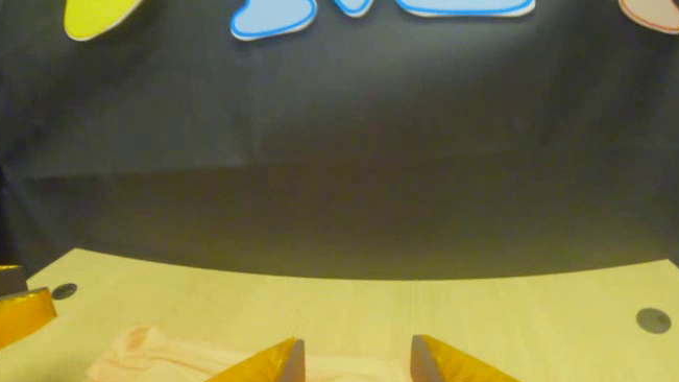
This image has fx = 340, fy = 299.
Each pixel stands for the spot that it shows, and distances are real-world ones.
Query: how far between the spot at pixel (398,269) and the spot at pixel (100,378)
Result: The distance is about 37.7 centimetres.
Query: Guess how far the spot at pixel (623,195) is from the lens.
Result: 30.9 centimetres, roughly.
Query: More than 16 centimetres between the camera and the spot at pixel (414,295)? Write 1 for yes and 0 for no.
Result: 1
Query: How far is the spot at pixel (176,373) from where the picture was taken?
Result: Around 24.4 centimetres.
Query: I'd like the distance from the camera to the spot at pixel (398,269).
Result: It's 40.4 centimetres away.
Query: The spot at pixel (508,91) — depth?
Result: It's roughly 30.6 centimetres from the lens.
